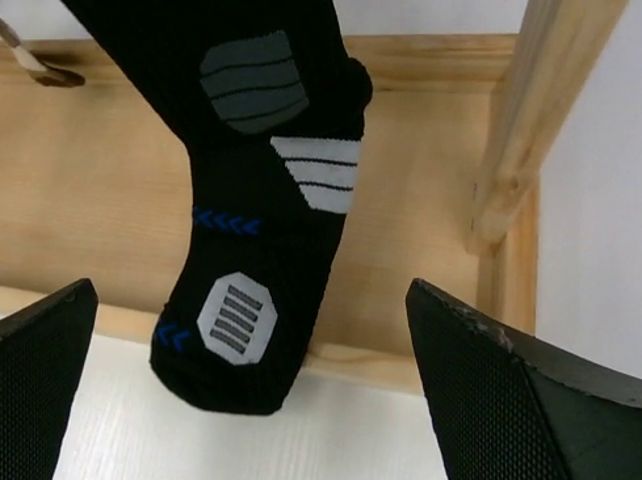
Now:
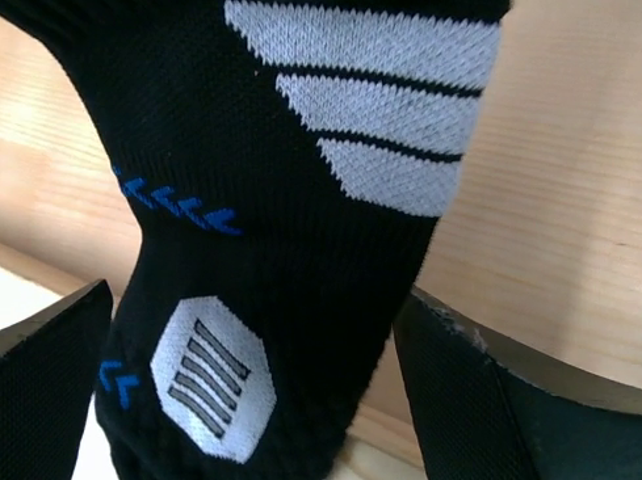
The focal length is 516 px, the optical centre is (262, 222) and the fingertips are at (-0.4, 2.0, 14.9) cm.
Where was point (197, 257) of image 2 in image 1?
[232, 250]
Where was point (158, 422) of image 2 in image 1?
[203, 354]
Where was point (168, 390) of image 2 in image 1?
[210, 332]
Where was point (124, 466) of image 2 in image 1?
[181, 384]
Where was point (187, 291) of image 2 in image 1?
[222, 272]
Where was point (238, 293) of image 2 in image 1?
[254, 266]
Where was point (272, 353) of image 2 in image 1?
[274, 292]
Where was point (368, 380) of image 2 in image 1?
[319, 304]
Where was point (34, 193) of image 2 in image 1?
[41, 257]
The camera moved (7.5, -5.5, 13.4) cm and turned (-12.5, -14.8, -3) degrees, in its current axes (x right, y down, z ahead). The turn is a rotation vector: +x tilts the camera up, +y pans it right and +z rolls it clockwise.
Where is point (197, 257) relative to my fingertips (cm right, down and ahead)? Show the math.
Same point in image 1: (232, 250)
Lens distortion: small
Without the rotation = (232, 250) rotated by (12.5, 14.8, 3) degrees = (369, 137)
Shift in x = 369 - 197 = 172 px
Pixels from centre = 369 - 262 = 107 px
Depth = (focal length * move right - pixels from centre * move ahead) / shift = (516 * 7.5 - 107 * 13.4) / 172 = (3870 - 1433.8) / 172 = 2436.2 / 172 = 14.2 cm
Right of the camera = (x - centre x) * depth / focal length = (197 - 262) * 14.2 / 516 = -1.8 cm
Down from the camera = (y - centre y) * depth / focal length = (257 - 222) * 14.2 / 516 = 1.0 cm
From the fingertips = (right, down, depth) - fingertips = (-1.8, 1.0, 14.2) - (-0.4, 2.0, 14.9) = (-1.4, -1.0, -0.7) cm
Is that point where the fingertips would close? maybe
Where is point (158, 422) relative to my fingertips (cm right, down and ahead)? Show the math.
Same point in image 1: (203, 354)
Lens distortion: small
Without the rotation = (203, 354) rotated by (12.5, 14.8, 3) degrees = (334, 239)
Shift in y = 239 - 422 = -183 px
Pixels from centre = 239 - 222 = 17 px
Depth = (focal length * move down - pixels from centre * move ahead) / shift = (516 * (-5.5) - 17 * 13.4) / (-183) = (-2838 - 227.8) / (-183) = -3065.8 / (-183) = 16.8 cm
Right of the camera = (x - centre x) * depth / focal length = (158 - 262) * 16.8 / 516 = -3.4 cm
Down from the camera = (y - centre y) * depth / focal length = (422 - 222) * 16.8 / 516 = 6.5 cm
From the fingertips = (right, down, depth) - fingertips = (-3.4, 6.5, 16.8) - (-0.4, 2.0, 14.9) = (-3.0, 4.5, 1.9) cm
Is that point where the fingertips would close? no
